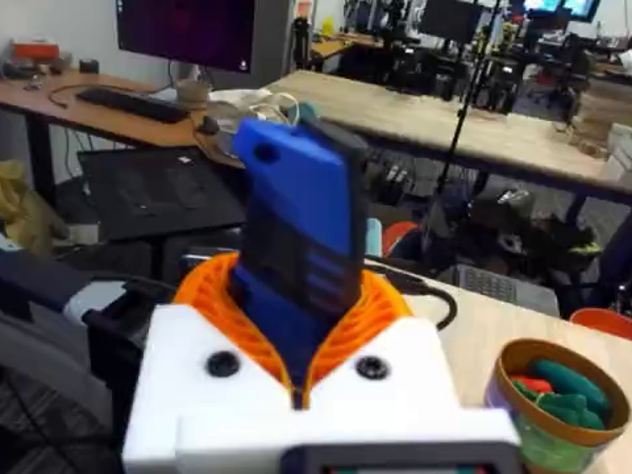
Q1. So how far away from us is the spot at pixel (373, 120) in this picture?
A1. 200 cm

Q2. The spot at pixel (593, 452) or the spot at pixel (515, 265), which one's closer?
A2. the spot at pixel (593, 452)

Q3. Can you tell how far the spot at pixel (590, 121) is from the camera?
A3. 227 cm

